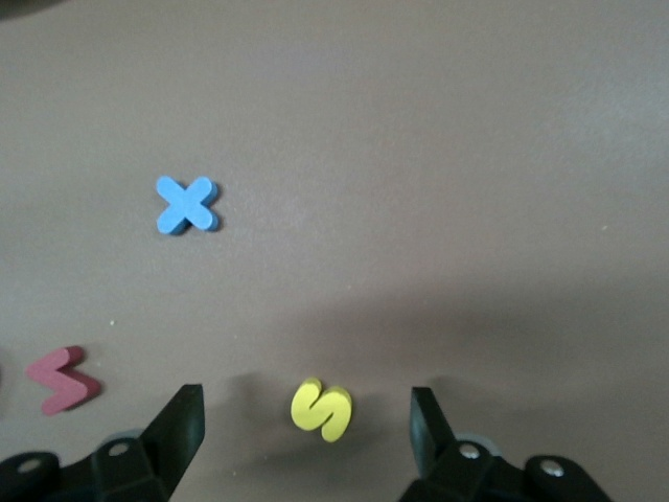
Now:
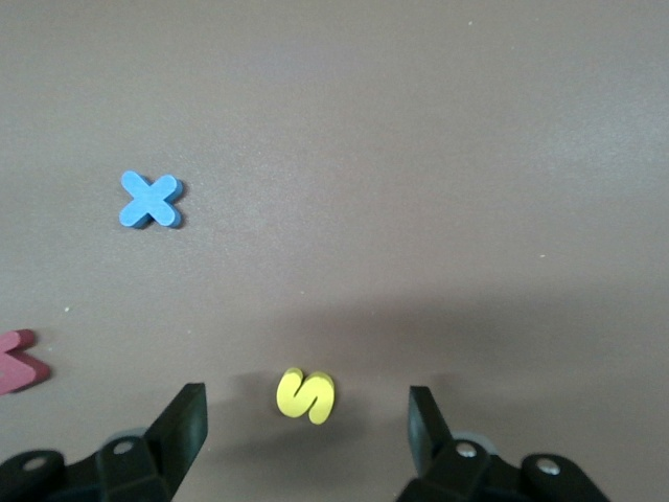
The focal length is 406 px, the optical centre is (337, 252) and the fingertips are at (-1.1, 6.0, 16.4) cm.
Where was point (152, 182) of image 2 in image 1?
[186, 186]
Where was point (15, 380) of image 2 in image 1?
[67, 397]
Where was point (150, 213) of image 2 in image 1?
[187, 218]
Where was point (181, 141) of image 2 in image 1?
[212, 142]
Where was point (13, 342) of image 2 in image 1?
[63, 359]
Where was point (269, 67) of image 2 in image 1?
[295, 58]
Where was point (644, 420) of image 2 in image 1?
out of view
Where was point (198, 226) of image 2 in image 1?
[236, 227]
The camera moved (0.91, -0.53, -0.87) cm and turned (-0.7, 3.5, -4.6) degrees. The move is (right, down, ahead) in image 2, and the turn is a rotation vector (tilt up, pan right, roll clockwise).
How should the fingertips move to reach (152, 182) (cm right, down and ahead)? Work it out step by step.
Match in image 1: (186, 186)
Lens distortion: small
Corrected for the turn = (186, 186) rotated by (0.7, -3.5, 4.6) degrees = (163, 166)
Disparity in y = 166 - 182 = -16 px
Pixels from centre = 166 - 252 = -86 px
Depth = (focal length · move down - pixels from centre · move ahead) / disparity = (406 · (-0.53) - (-86) · (-0.87)) / (-16) = (-215.18 - 74.82) / (-16) = -290 / (-16) = 18.1 cm
Right of the camera = (x - centre x) · depth / focal length = (152 - 337) · 18.1 / 406 = -8.2 cm
Down from the camera = (y - centre y) · depth / focal length = (182 - 252) · 18.1 / 406 = -3.1 cm
From the fingertips = (right, down, depth) - fingertips = (-8.2, -3.1, 18.1) - (-1.1, 6.0, 16.4) = (-7.1, -9.1, 1.7) cm
Between the fingers? no
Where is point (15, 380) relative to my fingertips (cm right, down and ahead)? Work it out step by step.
Match in image 1: (67, 397)
Lens distortion: small
Corrected for the turn = (67, 397) rotated by (0.7, -3.5, 4.6) degrees = (20, 374)
Disparity in y = 374 - 380 = -6 px, too small to triangulate
Depth by eye ≈ 17.3 cm
Right of the camera ≈ -13.9 cm
Down from the camera ≈ 5.5 cm
From the fingertips = (right, down, depth) - fingertips = (-13.9, 5.5, 17.3) - (-1.1, 6.0, 16.4) = (-12.8, -0.5, 0.9) cm
Between the fingers? no
